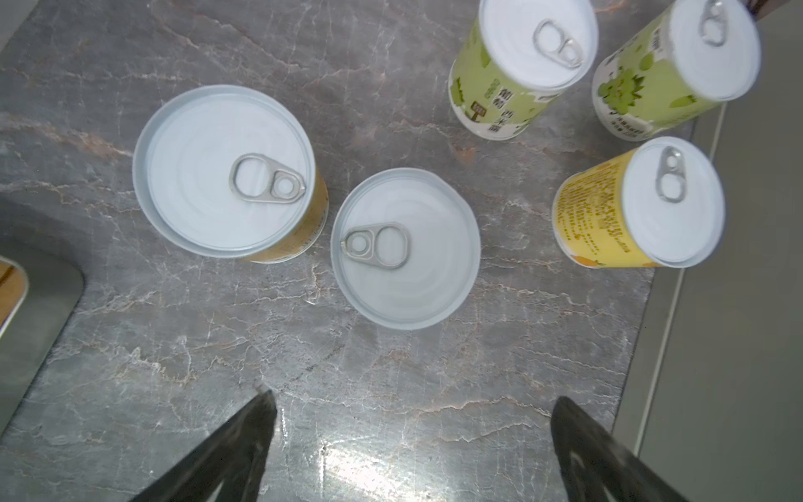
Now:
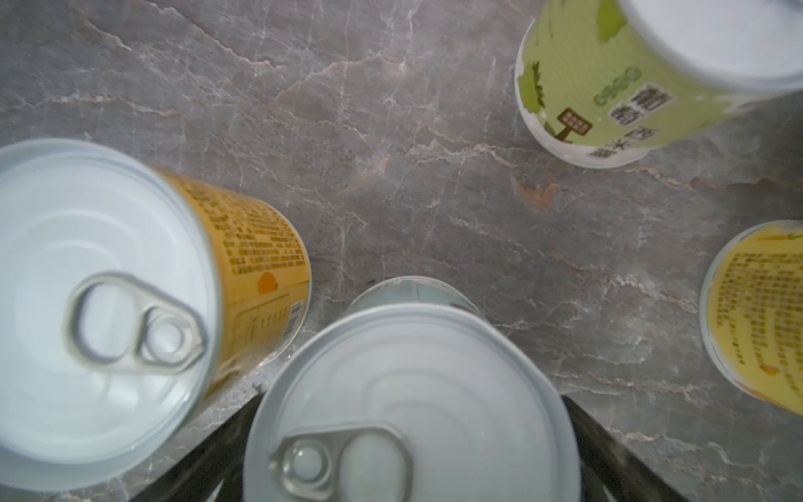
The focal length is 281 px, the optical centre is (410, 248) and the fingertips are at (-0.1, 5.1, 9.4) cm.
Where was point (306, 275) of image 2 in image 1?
[326, 197]
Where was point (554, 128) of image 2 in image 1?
[469, 114]
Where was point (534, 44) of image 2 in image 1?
[457, 68]
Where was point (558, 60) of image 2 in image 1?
[468, 76]
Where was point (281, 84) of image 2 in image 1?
[306, 79]
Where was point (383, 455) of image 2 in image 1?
[396, 239]
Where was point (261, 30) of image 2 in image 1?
[292, 45]
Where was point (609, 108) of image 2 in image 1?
[491, 100]
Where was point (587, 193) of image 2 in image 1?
[490, 153]
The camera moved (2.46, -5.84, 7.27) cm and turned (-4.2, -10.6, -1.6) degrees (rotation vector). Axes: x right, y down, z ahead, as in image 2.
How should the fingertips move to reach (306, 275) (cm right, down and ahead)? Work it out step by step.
Match in image 1: (326, 197)
Lens distortion: small
Corrected for the turn = (326, 197) rotated by (4.2, 10.6, 1.6) degrees = (381, 176)
Disparity in y = 176 - 275 = -99 px
Pixels from centre = 176 - 248 = -72 px
Depth = (focal length × move down - pixels from centre × move ahead) / disparity = (281 × (-5.84) - (-72) × 7.27) / (-99) = (-1641.04 - (-523.44)) / (-99) = -1117.6 / (-99) = 11.3 cm
Right of the camera = (x - centre x) × depth / focal length = (306 - 410) × 11.3 / 281 = -4.2 cm
Down from the camera = (y - centre y) × depth / focal length = (275 - 248) × 11.3 / 281 = 1.1 cm
Offset = (right, down, depth) - fingertips = (-4.2, 1.1, 11.3) - (-0.1, 5.1, 9.4) = (-4.1, -4.0, 1.9) cm
Between the fingers? no
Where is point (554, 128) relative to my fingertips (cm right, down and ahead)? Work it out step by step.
Match in image 1: (469, 114)
Lens distortion: small, but non-square pixels can throw off triangulation
Depth ≈ 11.1 cm
Right of the camera ≈ 5.7 cm
Down from the camera ≈ -4.4 cm
Offset = (right, down, depth) - fingertips = (5.7, -4.4, 11.1) - (-0.1, 5.1, 9.4) = (5.8, -9.5, 1.7) cm
Between the fingers? no
